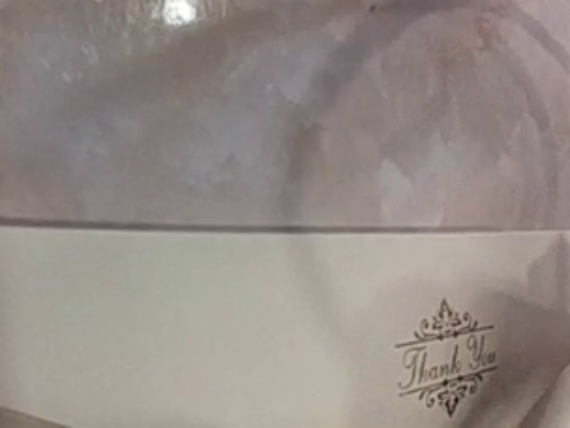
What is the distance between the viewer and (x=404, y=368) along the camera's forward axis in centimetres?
13.8

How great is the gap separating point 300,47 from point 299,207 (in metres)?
0.03

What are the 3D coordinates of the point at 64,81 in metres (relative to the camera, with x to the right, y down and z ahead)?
(-0.031, -0.019, 0.089)

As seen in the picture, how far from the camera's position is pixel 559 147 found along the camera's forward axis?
188 mm

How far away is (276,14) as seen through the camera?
11.5 centimetres

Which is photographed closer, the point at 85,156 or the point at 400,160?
the point at 85,156

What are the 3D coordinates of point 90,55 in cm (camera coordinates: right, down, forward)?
(-2.8, -2.3, 9.2)

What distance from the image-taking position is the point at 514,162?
169mm

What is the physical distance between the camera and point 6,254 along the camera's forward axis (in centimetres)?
8.4

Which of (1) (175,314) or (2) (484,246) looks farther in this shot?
(2) (484,246)

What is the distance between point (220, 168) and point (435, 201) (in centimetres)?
5.9

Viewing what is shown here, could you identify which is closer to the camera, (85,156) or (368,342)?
(85,156)

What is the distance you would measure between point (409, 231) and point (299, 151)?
35 millimetres

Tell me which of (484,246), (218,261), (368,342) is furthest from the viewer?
(484,246)

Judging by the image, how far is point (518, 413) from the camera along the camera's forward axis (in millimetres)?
171

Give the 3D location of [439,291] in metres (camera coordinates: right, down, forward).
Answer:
(0.035, 0.018, 0.146)

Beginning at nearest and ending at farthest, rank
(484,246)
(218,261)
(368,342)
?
1. (218,261)
2. (368,342)
3. (484,246)

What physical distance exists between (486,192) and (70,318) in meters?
0.11

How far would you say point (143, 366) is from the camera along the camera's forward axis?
98mm

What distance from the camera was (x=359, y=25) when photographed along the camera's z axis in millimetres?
129

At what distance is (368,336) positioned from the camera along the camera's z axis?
0.13 meters

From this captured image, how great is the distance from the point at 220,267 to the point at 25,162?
36 mm

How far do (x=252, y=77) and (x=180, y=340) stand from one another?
4.5 centimetres
